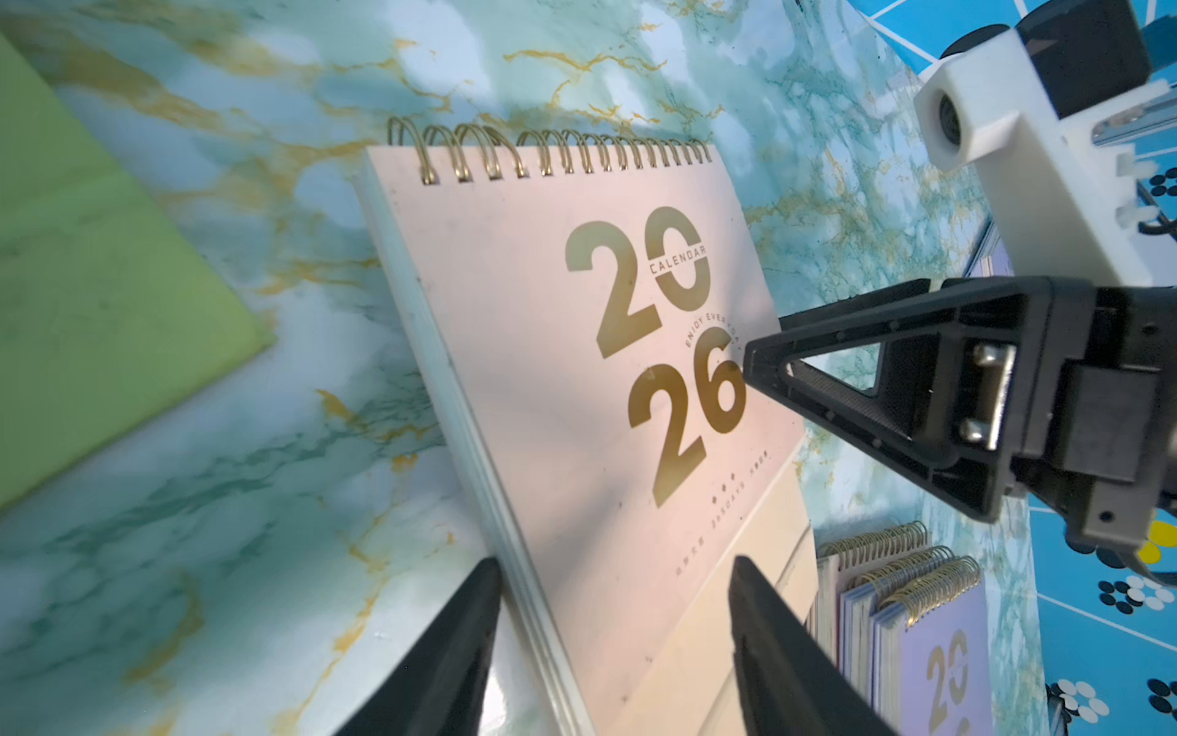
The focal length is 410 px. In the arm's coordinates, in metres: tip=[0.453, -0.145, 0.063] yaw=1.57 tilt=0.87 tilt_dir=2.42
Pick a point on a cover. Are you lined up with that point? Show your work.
Cover: pixel (605, 394)
Spot straight below the gripper: (579, 563)
Offset right in the image ≈ 0.013 m
Offset up in the image ≈ 0.041 m
Image right, in the arm's axes = (cos(yaw), sin(yaw)) = (cos(1.57), sin(1.57)) = (0.001, 1.000)
Image up, in the arm's axes = (-sin(yaw), cos(yaw)) = (-1.000, 0.001)
Move = offset right * image right + offset up * image up = 0.013 * (0.001, 1.000) + 0.041 * (-1.000, 0.001) = (-0.041, 0.013) m
New position = tip + move = (0.453, -0.145) + (-0.041, 0.013) = (0.412, -0.132) m
Length of the move = sqrt((-0.041)^2 + 0.013^2) = 0.043 m
Lined up (within 0.02 m)? 0.043 >= 0.02, so no
